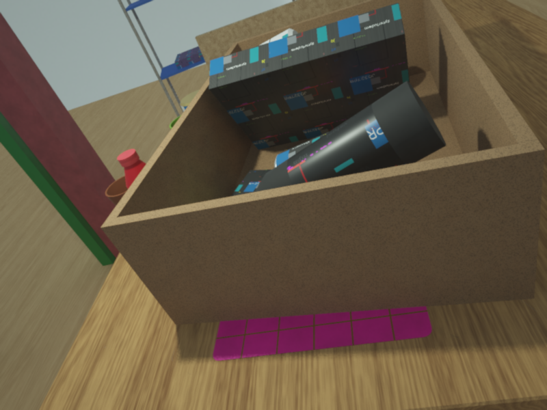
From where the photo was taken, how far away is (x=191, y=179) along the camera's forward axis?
1.901ft

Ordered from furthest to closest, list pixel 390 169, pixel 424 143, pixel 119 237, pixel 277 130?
pixel 277 130
pixel 119 237
pixel 424 143
pixel 390 169

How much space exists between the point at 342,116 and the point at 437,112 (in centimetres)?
16.4

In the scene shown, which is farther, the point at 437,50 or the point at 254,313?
the point at 437,50

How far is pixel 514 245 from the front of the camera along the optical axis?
0.346 metres

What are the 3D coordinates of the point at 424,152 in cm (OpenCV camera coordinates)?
(14.8, -5.2, 39.2)

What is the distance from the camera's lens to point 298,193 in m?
0.347

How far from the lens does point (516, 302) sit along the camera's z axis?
386 mm

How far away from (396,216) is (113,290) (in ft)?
1.489

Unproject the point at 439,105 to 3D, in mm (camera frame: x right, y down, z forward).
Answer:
(296, -177, 712)

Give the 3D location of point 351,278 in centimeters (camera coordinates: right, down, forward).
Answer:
(7.9, 7.4, 40.5)

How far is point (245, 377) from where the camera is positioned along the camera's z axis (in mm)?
419

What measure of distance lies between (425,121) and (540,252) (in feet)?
0.639

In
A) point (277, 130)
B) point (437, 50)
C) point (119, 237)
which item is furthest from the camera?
point (277, 130)

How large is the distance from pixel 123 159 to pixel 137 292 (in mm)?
199

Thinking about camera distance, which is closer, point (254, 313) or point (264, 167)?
point (254, 313)

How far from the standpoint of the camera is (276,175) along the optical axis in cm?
45.4

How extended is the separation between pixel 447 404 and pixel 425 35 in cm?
69.6

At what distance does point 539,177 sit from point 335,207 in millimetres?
156

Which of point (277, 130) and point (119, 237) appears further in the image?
point (277, 130)

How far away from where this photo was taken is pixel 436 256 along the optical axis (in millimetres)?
368

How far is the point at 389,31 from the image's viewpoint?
1.804 ft

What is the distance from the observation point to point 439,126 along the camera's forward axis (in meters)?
0.661
